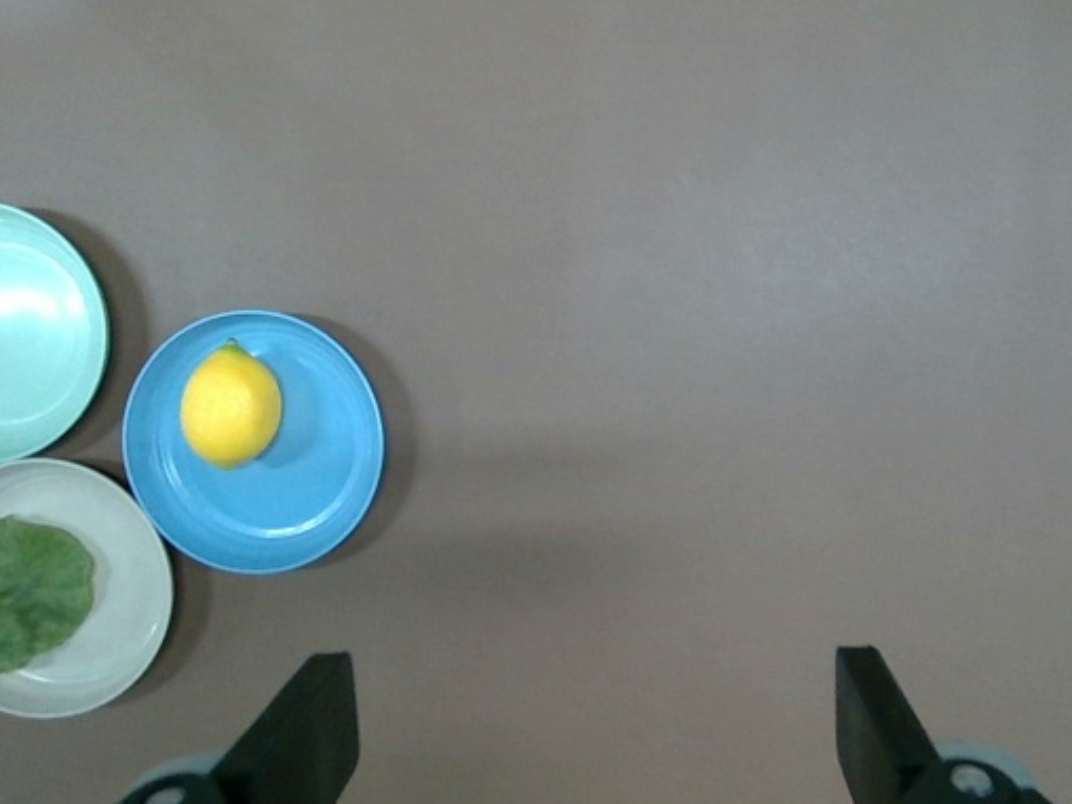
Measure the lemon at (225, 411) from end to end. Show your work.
Actual span ≈ 7.3 cm
Edge pixels: (191, 446), (267, 370)
Span in the image = √((267 − 191)² + (446 − 370)²) = 107 px
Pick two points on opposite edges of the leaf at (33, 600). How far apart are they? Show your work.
Actual span ≈ 10.1 cm
Edge pixels: (33, 524), (33, 657)
Span in the image = 657 − 524 = 133 px
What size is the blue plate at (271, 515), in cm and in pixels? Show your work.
Actual span ≈ 19.8 cm
Edge pixels: (253, 311), (253, 572)
Span in the image = 572 − 311 = 261 px
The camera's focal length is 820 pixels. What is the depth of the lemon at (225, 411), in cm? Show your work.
Distance = focal length × actual span / span in the image = 820 × 7.3 / 107 = 55.9 cm
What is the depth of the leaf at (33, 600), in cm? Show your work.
Distance = focal length × actual span / span in the image = 820 × 10.1 / 133 = 62.3 cm
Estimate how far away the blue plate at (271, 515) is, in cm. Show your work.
Distance = focal length × actual span / span in the image = 820 × 19.8 / 261 = 62.2 cm
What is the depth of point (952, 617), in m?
0.621
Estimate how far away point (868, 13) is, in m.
0.605
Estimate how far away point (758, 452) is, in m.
0.621
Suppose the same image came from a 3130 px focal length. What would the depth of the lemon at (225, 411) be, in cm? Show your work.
Distance = focal length × actual span / span in the image = 3130 × 7.3 / 107 = 213.5 cm
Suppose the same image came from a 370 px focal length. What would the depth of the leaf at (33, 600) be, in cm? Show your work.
Distance = focal length × actual span / span in the image = 370 × 10.1 / 133 = 28.1 cm
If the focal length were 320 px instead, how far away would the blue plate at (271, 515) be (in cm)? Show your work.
Distance = focal length × actual span / span in the image = 320 × 19.8 / 261 = 24.3 cm
